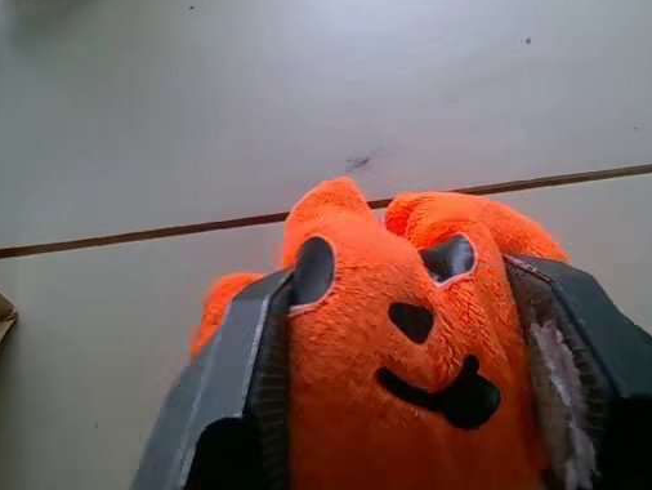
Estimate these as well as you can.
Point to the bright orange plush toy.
400,373

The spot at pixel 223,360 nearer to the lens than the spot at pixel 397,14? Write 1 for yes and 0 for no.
1

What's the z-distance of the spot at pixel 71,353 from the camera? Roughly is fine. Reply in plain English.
The distance between the lens and the spot at pixel 71,353 is 12 cm.

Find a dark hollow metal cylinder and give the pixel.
I'd need a view that shows the dark hollow metal cylinder, and this one doesn't.

